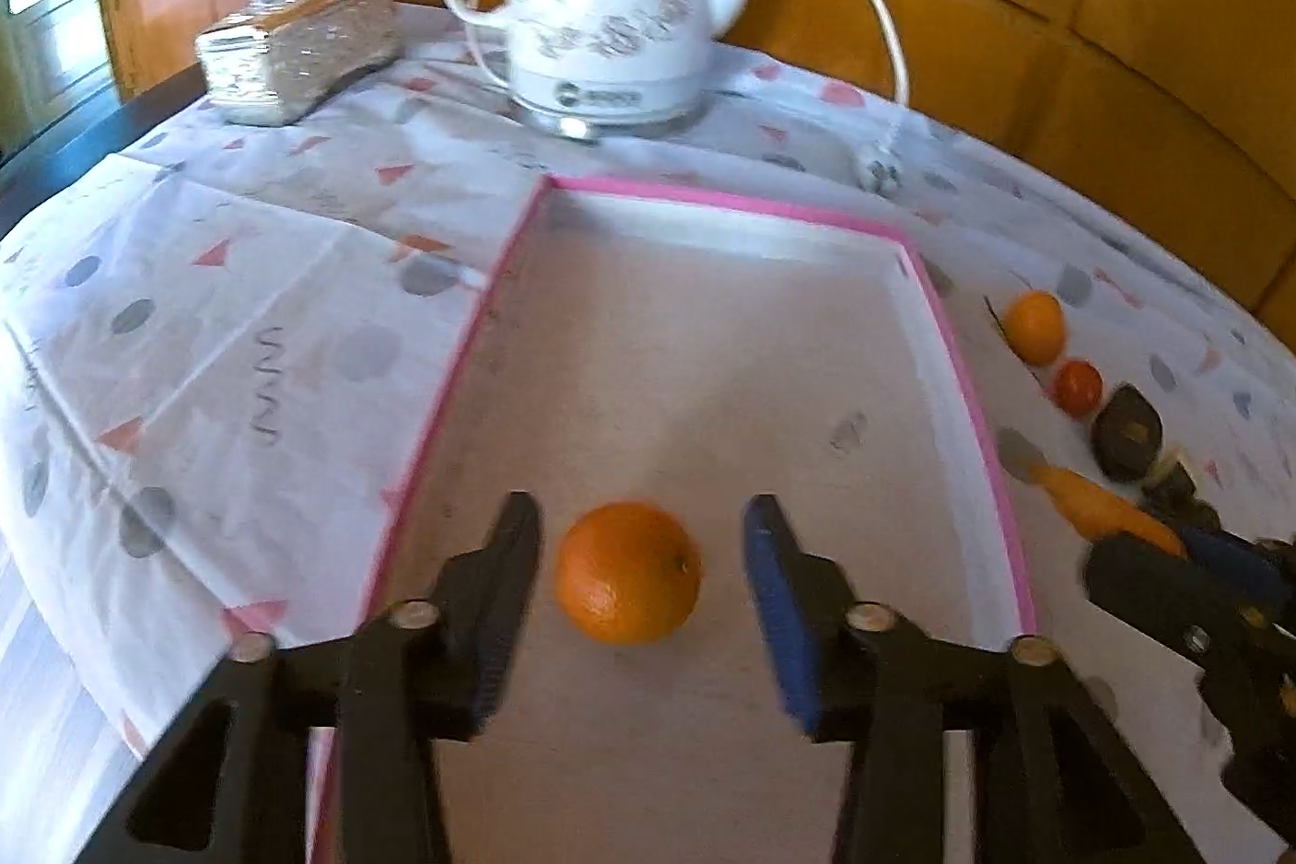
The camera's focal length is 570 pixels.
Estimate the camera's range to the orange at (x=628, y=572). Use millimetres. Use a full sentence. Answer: The camera is separated from the orange at (x=628, y=572) by 116 mm.
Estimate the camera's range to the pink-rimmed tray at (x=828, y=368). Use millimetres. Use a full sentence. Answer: The camera is separated from the pink-rimmed tray at (x=828, y=368) by 229 mm.
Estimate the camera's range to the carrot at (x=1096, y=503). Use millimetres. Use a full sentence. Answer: The camera is separated from the carrot at (x=1096, y=503) by 181 mm.
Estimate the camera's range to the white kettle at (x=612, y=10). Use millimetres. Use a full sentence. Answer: The camera is separated from the white kettle at (x=612, y=10) by 300 mm.
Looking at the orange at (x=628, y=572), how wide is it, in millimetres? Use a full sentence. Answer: A gripper closing on the orange at (x=628, y=572) needs an opening of about 35 mm.
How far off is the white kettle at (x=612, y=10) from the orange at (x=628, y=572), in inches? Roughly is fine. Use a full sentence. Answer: The distance from the orange at (x=628, y=572) to the white kettle at (x=612, y=10) is 12 in.
